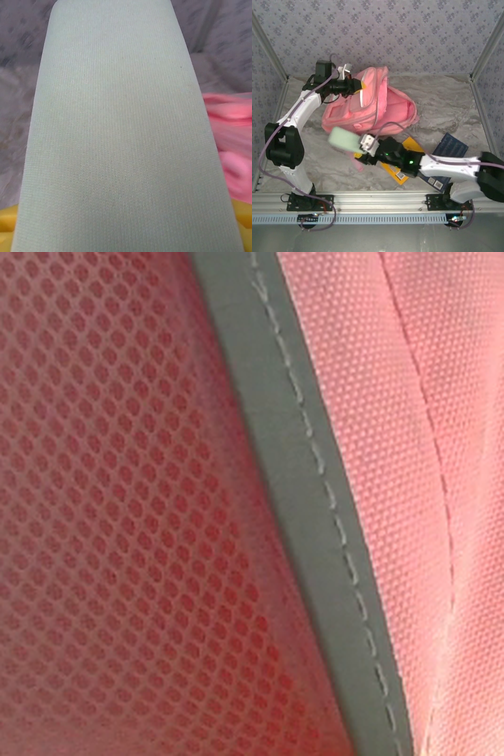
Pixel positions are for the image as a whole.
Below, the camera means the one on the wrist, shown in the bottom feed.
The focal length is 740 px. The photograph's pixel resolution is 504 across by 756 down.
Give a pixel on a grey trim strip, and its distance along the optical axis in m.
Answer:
[297, 525], 0.070 m

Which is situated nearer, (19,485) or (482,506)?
(19,485)

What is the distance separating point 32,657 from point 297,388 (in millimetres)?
45

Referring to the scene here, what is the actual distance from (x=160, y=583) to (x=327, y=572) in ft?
0.092

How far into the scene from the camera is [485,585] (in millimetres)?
115

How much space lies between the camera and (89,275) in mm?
85

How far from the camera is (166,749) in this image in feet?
0.302

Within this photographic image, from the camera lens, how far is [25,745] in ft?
0.297

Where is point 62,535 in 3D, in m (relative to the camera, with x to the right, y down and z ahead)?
(-0.021, 0.004, 0.089)

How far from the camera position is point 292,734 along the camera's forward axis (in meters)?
0.089

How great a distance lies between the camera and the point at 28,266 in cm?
8.5

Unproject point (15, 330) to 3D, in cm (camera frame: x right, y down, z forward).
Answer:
(-2.5, -1.9, 8.6)

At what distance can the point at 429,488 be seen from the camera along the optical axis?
4.18 inches

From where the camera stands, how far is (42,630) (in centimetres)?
9.0

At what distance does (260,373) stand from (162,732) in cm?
4.7

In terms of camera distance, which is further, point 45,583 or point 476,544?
point 476,544
